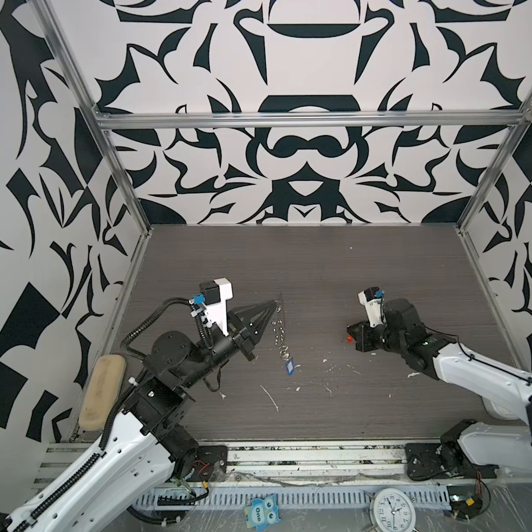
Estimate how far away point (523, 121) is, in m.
0.939
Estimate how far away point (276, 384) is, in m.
0.868
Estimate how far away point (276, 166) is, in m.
1.096
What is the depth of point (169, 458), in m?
0.625
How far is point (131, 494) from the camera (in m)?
0.556
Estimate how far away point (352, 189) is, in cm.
116.6
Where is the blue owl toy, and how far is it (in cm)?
(261, 514), 67.6 cm
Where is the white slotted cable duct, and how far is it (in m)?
(210, 498), 0.712 m
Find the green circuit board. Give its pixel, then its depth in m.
(466, 502), 0.711 m
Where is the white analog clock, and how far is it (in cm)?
(392, 510), 66.7 cm
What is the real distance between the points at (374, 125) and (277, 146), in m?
0.296
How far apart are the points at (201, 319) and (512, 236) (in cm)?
95.4
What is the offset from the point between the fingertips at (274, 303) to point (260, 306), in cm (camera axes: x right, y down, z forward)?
-2.4, 0.4, -2.2
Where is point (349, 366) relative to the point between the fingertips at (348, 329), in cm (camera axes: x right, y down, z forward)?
0.6, 10.5, 2.1
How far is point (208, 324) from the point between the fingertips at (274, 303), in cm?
13.0
